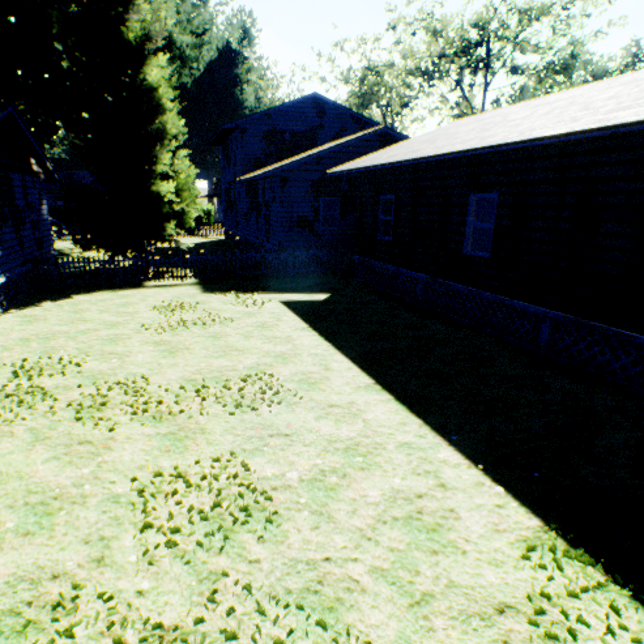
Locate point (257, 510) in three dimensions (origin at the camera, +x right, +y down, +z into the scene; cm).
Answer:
(-76, 221, 476)

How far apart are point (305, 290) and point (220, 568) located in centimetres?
1327

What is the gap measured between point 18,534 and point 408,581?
13.5ft

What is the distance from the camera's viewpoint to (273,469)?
217 inches

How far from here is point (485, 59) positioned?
39.4m

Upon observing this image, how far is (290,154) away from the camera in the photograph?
29.6 meters

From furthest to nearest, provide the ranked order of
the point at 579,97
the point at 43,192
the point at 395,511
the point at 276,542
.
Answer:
the point at 43,192, the point at 579,97, the point at 395,511, the point at 276,542

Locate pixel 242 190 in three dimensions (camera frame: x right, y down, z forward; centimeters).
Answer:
(-561, -904, 2888)

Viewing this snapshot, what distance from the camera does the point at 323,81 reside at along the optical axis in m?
72.0

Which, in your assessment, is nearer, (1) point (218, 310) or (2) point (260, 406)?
(2) point (260, 406)

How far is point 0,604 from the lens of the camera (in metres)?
3.45

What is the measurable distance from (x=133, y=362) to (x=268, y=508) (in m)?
5.71

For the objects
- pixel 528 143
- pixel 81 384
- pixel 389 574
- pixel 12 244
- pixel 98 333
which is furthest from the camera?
pixel 12 244

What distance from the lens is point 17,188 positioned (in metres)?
15.5

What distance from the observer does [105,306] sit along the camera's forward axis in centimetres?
1387

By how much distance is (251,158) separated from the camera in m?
28.7

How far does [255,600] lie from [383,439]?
3175mm

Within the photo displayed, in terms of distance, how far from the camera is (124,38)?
57.2 feet

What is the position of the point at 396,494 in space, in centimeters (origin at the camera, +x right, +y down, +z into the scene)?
(89, 213, 514)

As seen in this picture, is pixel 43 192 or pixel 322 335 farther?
pixel 43 192

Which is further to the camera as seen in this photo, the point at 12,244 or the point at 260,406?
the point at 12,244

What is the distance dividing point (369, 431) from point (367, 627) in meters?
3.18

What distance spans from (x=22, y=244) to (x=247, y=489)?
51.3ft
